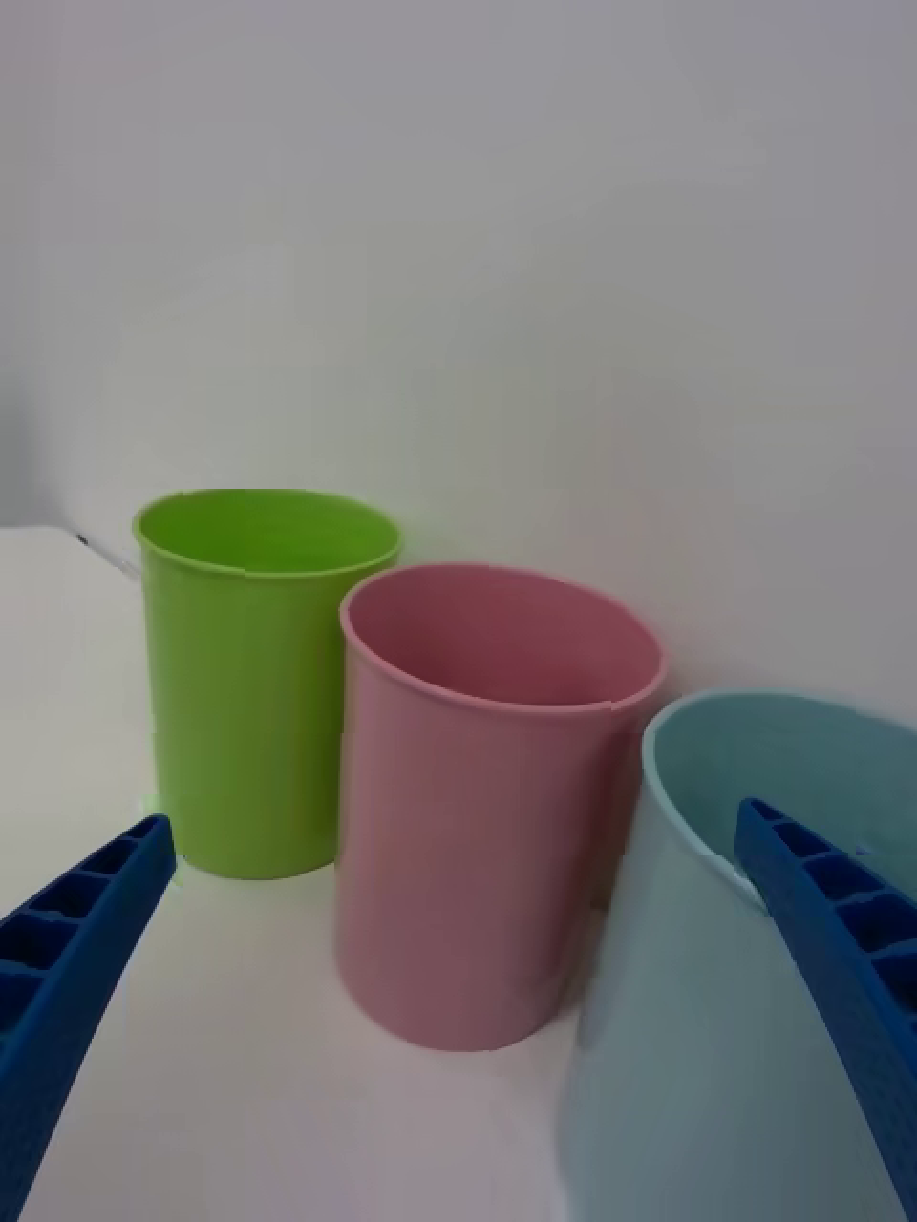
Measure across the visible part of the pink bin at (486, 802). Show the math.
True size ≈ 26.9 cm
Opposite edges: (496, 1050), (504, 567)
Size in the image = √((504 - 496)² + (1050 - 567)²) = 483 px
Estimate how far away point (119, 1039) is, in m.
0.381
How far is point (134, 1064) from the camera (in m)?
0.370
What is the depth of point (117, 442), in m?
0.841
